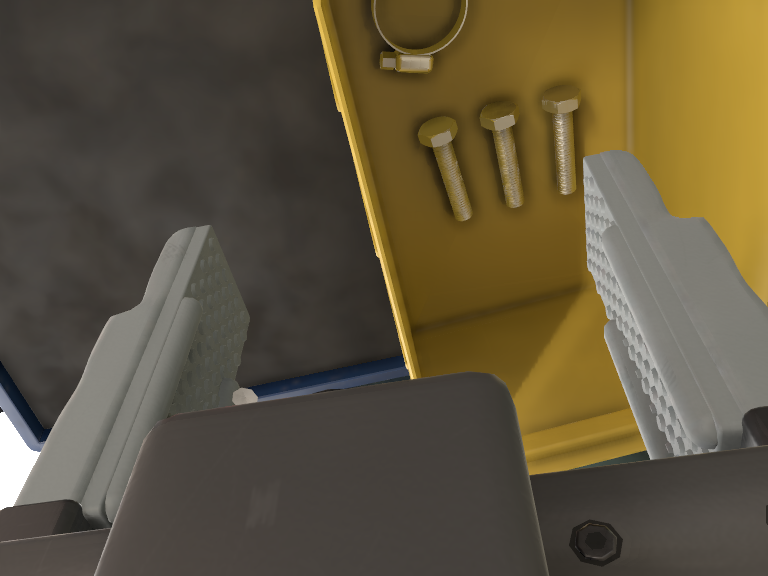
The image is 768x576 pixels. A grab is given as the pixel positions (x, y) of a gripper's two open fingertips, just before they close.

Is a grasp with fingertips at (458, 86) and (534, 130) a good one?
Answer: No

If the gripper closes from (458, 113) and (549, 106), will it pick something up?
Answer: No

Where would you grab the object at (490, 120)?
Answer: [[494, 80], [497, 139]]

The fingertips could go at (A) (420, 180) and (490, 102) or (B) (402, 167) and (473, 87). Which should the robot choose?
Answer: B

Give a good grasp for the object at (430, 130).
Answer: [[427, 99], [443, 153]]

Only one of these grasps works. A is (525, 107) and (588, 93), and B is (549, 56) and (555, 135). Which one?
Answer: B

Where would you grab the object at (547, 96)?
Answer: [[543, 49], [564, 140]]

